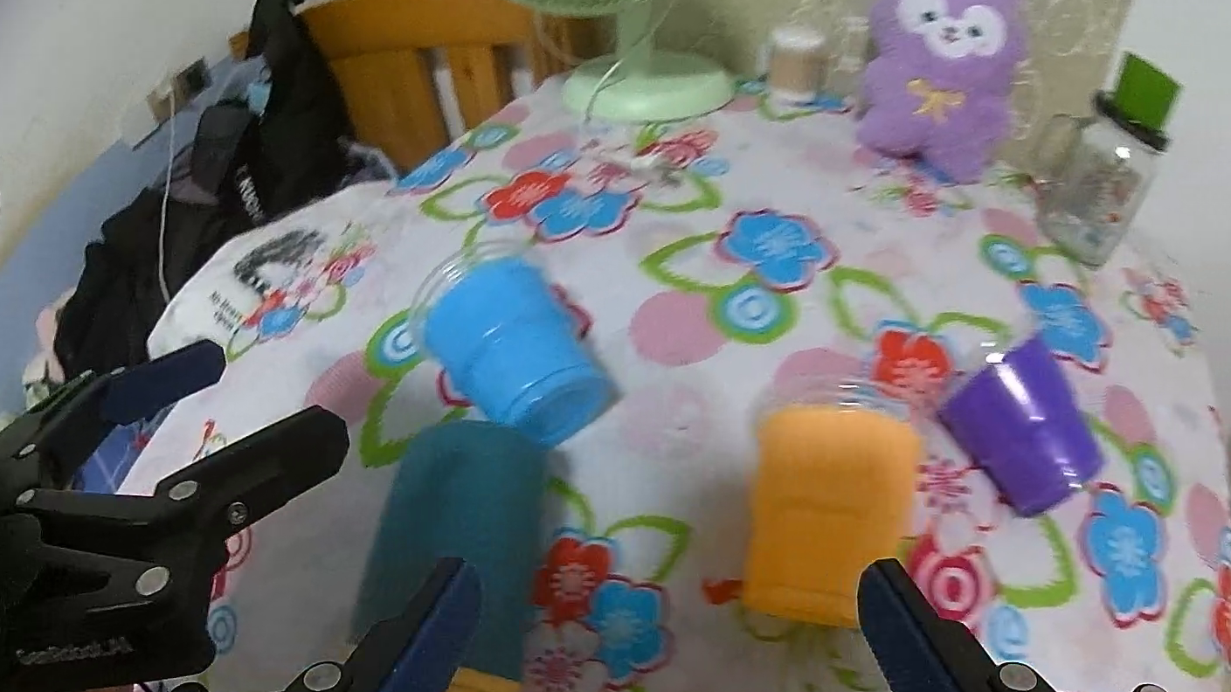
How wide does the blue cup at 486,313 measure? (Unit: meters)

0.059

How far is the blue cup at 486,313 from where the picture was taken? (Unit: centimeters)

21.6

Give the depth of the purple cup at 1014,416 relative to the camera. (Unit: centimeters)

20.1

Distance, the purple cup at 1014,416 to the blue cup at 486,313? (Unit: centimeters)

23.3

